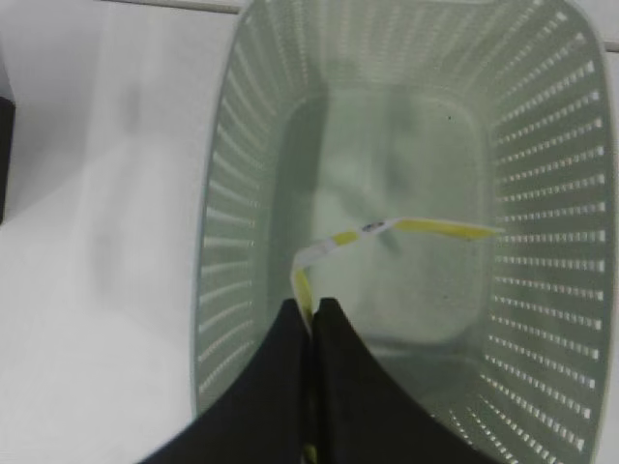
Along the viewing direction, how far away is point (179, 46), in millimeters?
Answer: about 279 mm
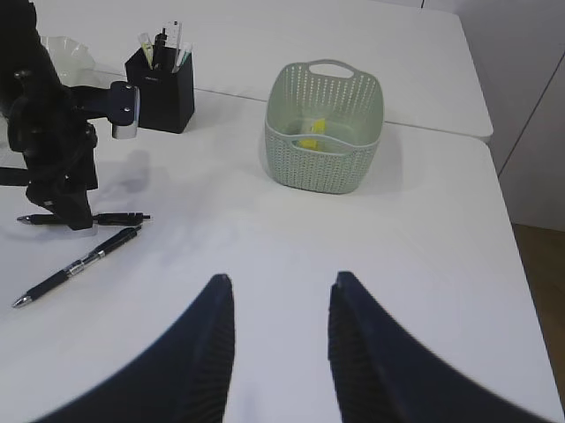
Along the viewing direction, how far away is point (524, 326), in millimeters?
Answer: about 464 mm
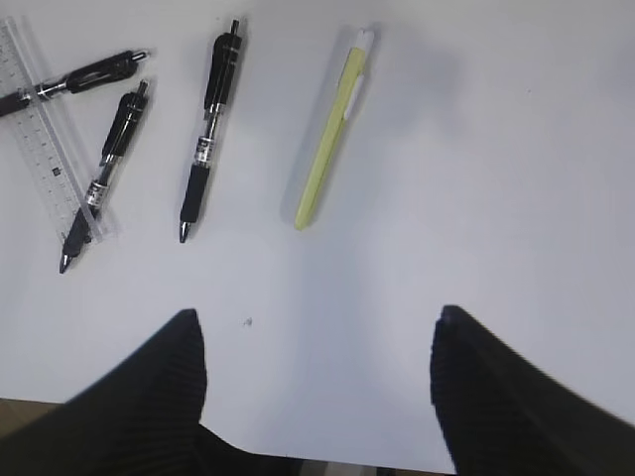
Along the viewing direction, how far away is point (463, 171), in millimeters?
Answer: about 297 mm
